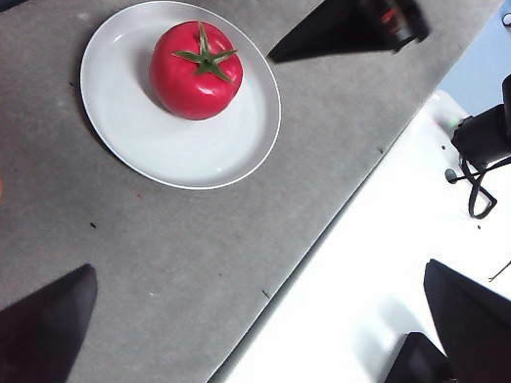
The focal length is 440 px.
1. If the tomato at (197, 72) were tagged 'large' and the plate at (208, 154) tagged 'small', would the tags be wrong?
yes
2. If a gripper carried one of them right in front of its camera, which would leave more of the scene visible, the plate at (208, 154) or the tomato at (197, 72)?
the tomato
